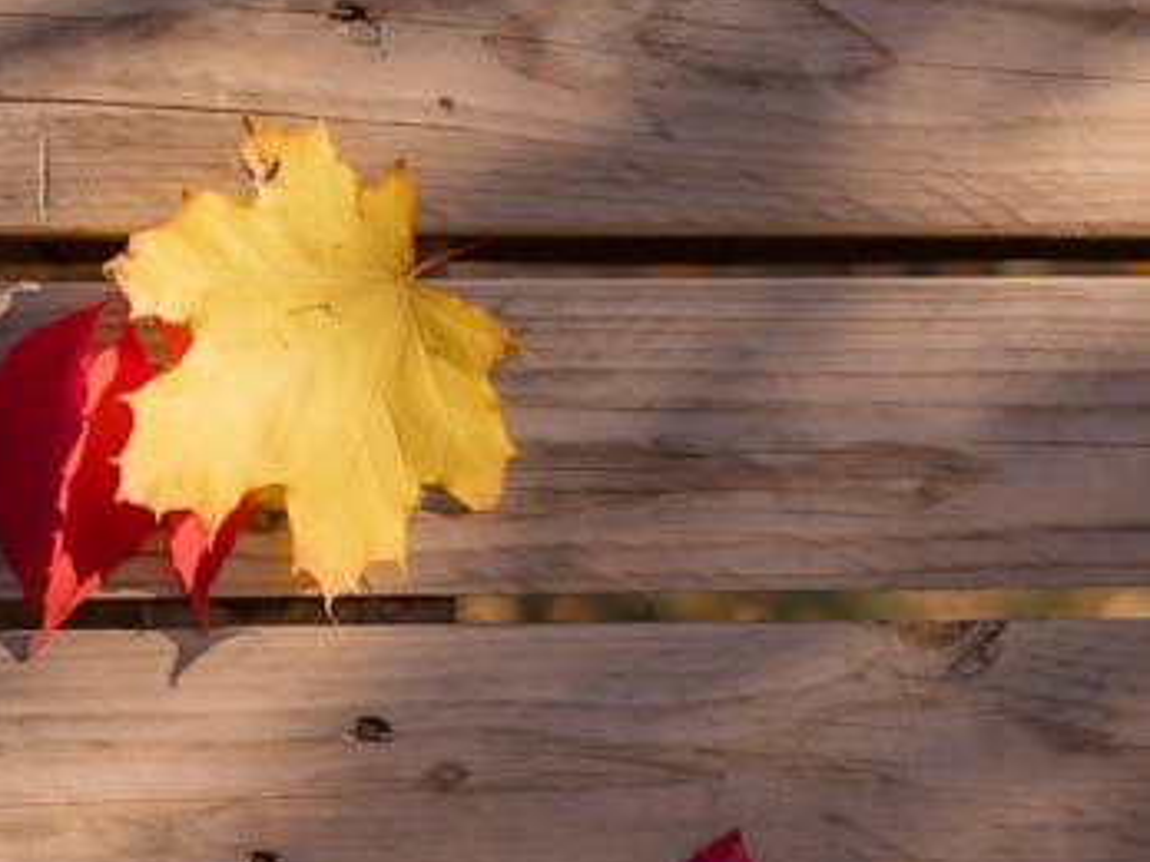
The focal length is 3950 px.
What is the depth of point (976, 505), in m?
1.24
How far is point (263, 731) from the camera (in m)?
1.21
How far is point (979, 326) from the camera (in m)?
1.25
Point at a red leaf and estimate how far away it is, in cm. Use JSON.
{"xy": [77, 462], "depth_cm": 117.2}
